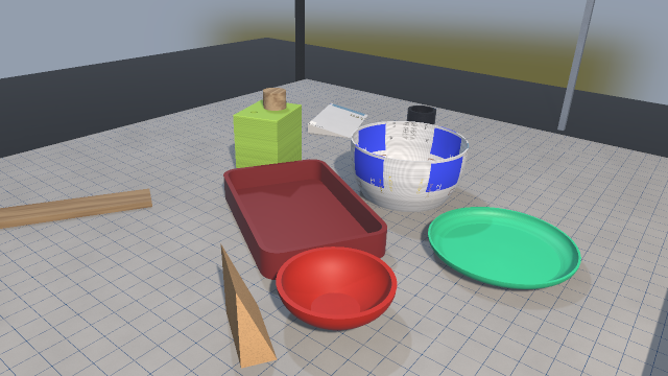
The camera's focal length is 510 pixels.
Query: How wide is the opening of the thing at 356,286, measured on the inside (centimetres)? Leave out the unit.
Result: 8.0
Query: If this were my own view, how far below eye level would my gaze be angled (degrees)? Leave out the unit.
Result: 25
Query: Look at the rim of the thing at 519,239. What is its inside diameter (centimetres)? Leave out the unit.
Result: 12.7
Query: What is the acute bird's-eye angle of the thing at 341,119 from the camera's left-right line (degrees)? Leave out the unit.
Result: 74
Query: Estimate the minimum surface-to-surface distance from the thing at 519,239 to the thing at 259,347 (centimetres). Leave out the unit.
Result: 15.7
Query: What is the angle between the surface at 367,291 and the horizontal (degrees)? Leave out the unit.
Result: 38
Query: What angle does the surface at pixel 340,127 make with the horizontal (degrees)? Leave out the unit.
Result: 12
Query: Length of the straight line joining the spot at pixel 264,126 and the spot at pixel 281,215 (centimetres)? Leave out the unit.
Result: 11.2
